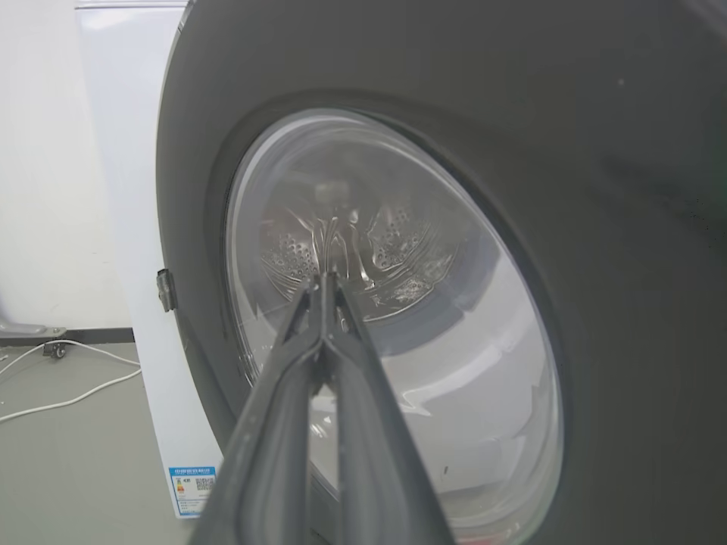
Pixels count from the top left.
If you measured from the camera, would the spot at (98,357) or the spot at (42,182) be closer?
spot at (42,182)
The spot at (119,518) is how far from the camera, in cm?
61.1
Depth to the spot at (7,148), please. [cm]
82.3
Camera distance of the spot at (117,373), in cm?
96.5
